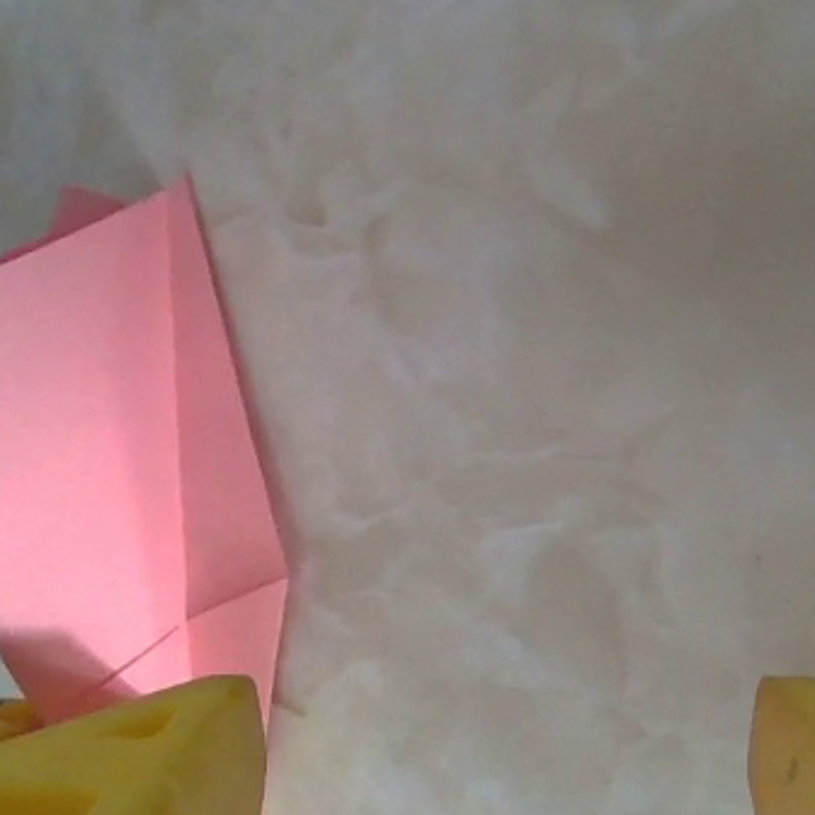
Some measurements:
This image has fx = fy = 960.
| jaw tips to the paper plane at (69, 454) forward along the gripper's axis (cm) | 12.4 |
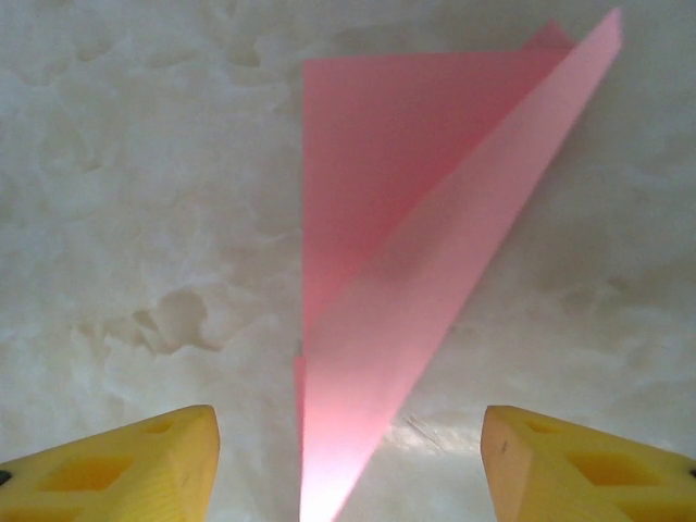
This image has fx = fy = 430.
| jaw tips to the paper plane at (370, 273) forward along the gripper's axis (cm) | 5.8 |
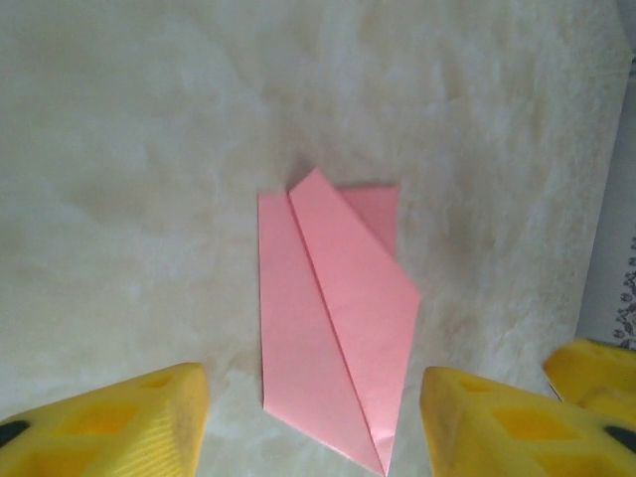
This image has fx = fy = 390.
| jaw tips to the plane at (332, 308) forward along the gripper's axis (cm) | 10.1 |
